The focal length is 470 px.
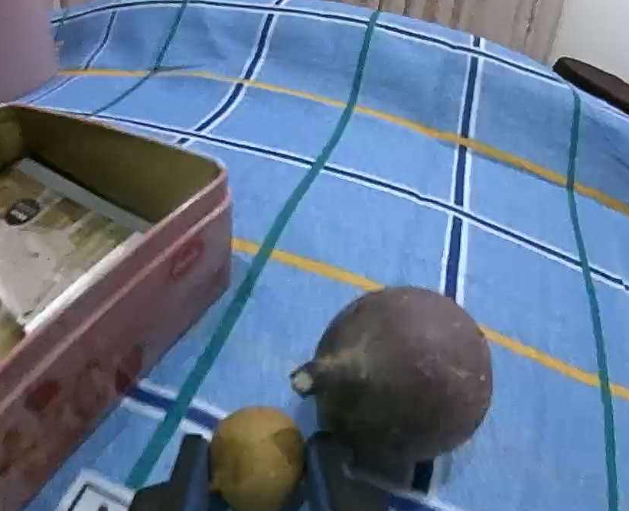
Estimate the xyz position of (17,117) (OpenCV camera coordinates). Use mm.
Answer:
(-145, -76, 195)

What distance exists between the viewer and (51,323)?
0.317 ft

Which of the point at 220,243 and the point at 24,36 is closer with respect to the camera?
the point at 220,243

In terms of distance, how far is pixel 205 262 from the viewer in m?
0.15

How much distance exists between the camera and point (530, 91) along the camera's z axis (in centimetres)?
28.9

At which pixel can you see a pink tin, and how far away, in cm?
(84, 359), 11.0 cm

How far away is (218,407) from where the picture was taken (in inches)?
5.36

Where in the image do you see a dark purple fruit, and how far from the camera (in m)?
[401, 377], 0.106 m

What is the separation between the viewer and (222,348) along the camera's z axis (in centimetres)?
15.4

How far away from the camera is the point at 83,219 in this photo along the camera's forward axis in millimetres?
195

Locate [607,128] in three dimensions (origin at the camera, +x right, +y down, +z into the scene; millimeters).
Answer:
(206, -96, 273)

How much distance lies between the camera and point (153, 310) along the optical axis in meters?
0.13

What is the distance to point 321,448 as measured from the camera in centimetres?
10.7

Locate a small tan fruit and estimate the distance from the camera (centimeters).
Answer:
(256, 467), 10.4 centimeters

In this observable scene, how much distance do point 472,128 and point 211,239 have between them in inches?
8.52

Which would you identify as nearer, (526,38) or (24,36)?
(24,36)

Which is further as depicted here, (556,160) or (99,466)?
(556,160)

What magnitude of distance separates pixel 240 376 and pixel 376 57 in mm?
256

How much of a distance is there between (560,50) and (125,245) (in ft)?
8.47

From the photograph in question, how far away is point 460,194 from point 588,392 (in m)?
0.13
